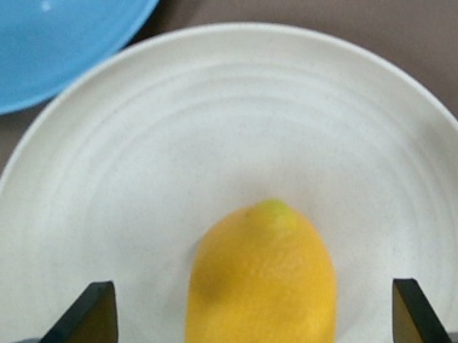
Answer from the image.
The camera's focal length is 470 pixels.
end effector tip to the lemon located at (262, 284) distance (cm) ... 1.3
